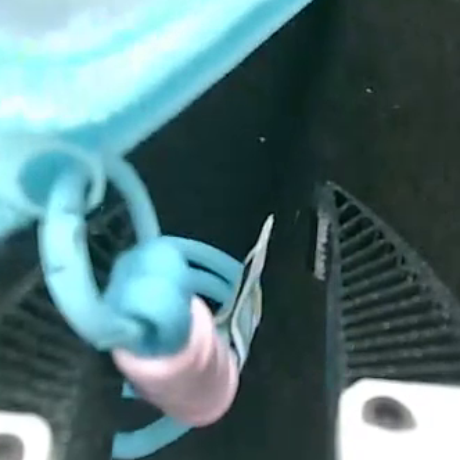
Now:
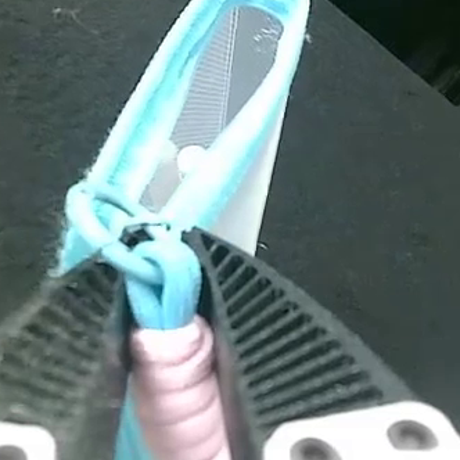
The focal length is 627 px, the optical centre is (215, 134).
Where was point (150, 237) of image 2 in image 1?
moved
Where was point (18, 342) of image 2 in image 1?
on the gripper
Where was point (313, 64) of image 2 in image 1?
out of view
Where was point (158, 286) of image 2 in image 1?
moved
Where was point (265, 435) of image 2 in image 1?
on the gripper
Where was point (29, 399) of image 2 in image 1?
on the gripper
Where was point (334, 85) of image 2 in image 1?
out of view
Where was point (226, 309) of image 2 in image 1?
on the gripper
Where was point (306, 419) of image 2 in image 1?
on the gripper
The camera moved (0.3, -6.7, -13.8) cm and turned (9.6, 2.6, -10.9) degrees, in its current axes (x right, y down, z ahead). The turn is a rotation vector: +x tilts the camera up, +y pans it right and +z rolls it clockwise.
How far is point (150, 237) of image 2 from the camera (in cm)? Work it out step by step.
Same point in image 1: it moved, so can't triangulate
Estimated depth ≈ 12.8 cm
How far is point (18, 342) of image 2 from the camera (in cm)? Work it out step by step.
Same point in image 1: it moves with the camera, so can't triangulate
Estimated depth ≈ 9.2 cm
